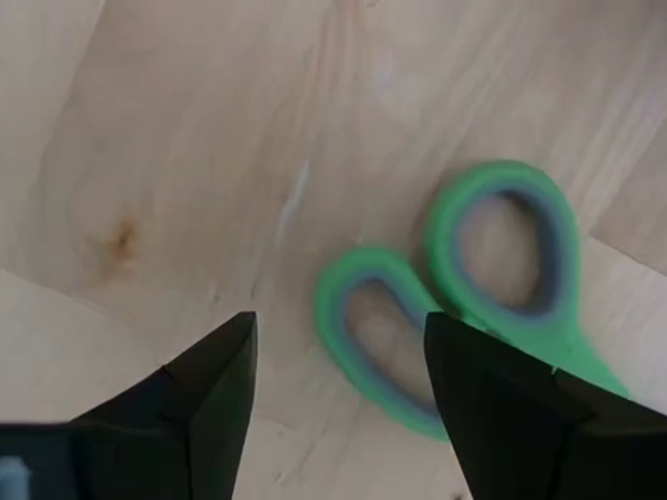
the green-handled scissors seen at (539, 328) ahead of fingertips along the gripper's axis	1.0cm.
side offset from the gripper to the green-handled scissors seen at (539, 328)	5.5cm right.
